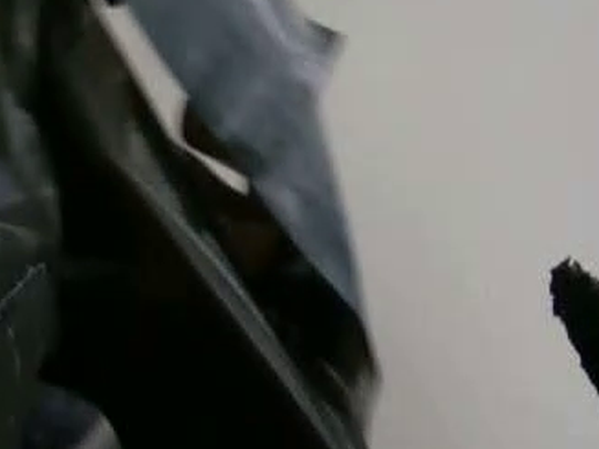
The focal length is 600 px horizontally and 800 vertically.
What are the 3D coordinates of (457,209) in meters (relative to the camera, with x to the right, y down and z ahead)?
(0.091, -0.006, 0.357)

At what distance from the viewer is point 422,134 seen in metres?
0.39

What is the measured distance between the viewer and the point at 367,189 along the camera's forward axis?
0.38 metres

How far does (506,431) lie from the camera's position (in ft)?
0.99

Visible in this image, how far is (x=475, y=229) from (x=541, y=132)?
6.0cm

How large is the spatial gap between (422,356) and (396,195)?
0.08 m

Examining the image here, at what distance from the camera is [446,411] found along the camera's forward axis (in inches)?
12.30

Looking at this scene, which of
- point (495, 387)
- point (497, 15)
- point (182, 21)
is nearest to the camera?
point (182, 21)

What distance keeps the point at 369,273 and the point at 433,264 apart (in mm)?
37

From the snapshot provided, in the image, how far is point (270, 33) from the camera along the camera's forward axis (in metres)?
0.17

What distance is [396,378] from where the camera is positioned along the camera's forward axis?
32.7cm

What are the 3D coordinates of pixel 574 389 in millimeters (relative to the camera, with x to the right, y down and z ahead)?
(134, 61, 301)

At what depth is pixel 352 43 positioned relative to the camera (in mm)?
432

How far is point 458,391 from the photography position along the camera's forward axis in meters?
0.32

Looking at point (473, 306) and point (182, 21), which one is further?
point (473, 306)

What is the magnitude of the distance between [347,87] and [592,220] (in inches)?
6.53

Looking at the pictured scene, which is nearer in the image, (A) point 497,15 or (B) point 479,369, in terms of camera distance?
(B) point 479,369

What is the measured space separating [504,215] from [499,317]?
4.8cm

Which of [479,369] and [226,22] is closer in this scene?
[226,22]

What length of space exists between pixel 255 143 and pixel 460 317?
0.20 meters

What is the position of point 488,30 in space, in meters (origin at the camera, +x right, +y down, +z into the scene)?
(0.121, -0.094, 0.403)

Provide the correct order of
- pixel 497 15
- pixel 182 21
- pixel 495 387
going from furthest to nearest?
pixel 497 15 → pixel 495 387 → pixel 182 21

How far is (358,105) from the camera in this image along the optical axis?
0.41 metres
